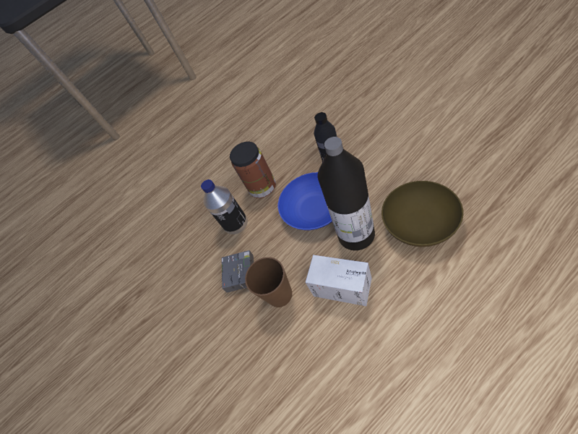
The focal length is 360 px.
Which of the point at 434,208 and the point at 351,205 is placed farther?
the point at 434,208

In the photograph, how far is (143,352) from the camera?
2.815 feet

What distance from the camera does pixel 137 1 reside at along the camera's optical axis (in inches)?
81.69

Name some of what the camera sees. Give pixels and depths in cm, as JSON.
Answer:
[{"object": "cup", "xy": [268, 281], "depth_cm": 83.6}, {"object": "jar", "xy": [252, 169], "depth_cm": 91.6}, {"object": "bottle", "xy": [346, 196], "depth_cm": 67.6}, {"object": "box", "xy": [235, 270], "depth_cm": 87.6}]

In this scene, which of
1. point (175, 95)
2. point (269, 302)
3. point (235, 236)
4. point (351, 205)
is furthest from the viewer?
point (175, 95)

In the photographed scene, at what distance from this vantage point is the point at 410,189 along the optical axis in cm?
85.9

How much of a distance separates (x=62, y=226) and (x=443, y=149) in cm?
118.1

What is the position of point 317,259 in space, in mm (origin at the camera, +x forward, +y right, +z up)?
(773, 60, -90)

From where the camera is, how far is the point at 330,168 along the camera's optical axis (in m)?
0.647

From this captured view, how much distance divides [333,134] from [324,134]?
0.026 meters

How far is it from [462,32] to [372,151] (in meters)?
0.542

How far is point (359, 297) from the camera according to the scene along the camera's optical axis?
737 millimetres

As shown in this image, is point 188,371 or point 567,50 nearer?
point 188,371

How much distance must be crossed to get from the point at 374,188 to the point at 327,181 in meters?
0.303

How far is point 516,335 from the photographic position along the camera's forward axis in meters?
0.666

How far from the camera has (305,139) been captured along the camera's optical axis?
1.092 meters

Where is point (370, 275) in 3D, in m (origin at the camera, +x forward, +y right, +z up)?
(0.779, 0.173, -0.126)

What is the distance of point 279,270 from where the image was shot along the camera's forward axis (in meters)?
0.802
